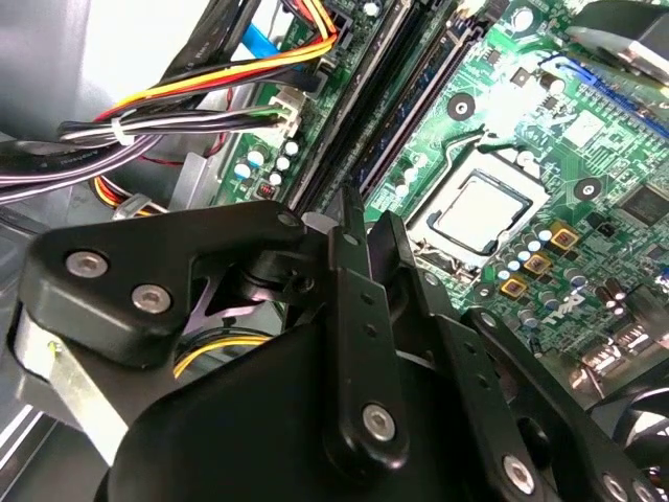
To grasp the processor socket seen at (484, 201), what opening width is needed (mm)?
55 millimeters
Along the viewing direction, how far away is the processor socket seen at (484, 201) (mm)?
The depth is 200 millimeters.
